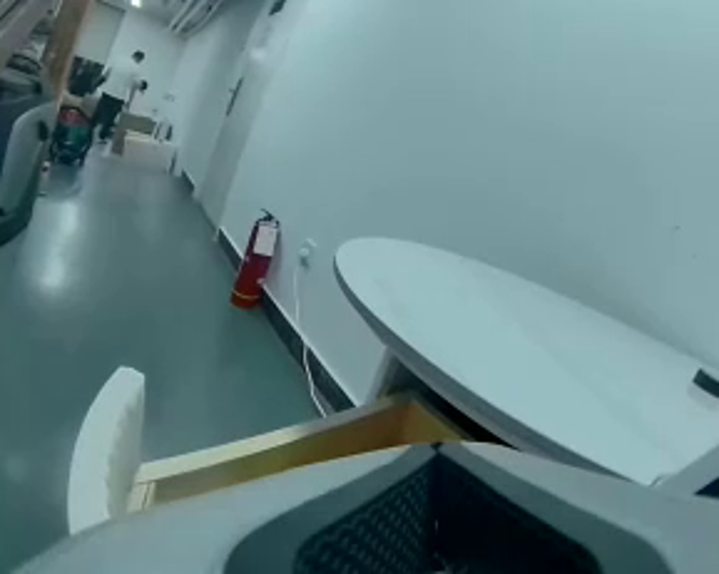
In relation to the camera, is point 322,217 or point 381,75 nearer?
point 381,75

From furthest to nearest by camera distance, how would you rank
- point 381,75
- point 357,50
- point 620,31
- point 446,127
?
point 357,50 → point 381,75 → point 446,127 → point 620,31

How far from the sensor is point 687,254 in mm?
538

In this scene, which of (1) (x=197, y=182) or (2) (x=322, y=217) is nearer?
(2) (x=322, y=217)

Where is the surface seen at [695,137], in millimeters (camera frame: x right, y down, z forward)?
(653, -297, 522)

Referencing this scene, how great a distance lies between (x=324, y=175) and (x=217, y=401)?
0.989 metres

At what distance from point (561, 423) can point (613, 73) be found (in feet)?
2.897

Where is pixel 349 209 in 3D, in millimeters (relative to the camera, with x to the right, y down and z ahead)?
(-43, -293, 1424)

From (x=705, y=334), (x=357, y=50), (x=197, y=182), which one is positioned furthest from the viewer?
(x=197, y=182)

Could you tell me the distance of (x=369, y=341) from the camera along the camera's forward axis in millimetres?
1257

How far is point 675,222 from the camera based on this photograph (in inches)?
21.97

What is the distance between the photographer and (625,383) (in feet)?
0.914

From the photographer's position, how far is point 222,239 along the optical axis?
2.595m

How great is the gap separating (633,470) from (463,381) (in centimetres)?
10.3

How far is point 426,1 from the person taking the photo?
121.6 cm

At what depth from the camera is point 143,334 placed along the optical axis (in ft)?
4.857

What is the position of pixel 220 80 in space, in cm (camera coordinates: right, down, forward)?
(-148.2, -204.8, 351.0)

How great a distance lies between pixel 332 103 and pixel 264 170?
0.670m

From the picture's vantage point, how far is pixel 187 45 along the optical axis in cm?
434.2

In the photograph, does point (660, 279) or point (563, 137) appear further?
point (563, 137)

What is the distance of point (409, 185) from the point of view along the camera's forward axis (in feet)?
3.858

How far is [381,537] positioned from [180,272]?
223.7cm

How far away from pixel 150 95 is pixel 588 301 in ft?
18.277
